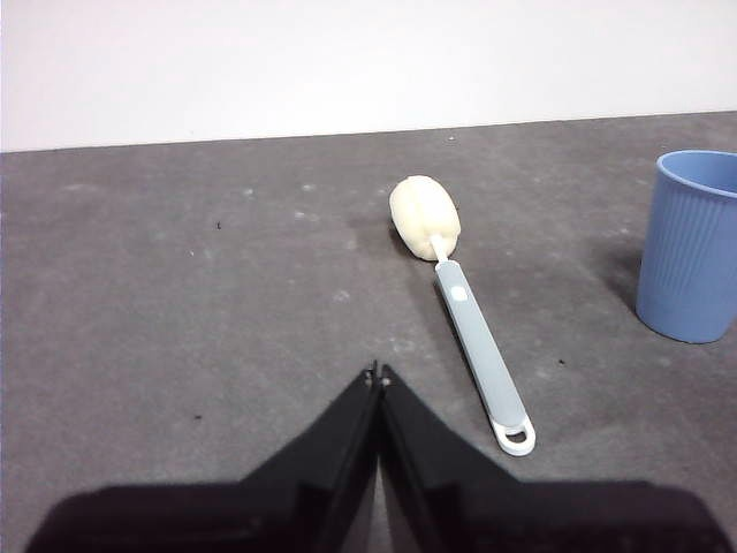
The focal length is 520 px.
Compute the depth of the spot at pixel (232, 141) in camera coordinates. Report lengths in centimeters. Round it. Depth: 72 centimeters.
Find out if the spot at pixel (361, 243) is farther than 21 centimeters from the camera Yes
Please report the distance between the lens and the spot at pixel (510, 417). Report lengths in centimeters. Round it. 27 centimeters.
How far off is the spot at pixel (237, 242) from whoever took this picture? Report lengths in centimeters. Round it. The spot at pixel (237, 242) sits about 46 centimeters away.
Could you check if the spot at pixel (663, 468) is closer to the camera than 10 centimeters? No
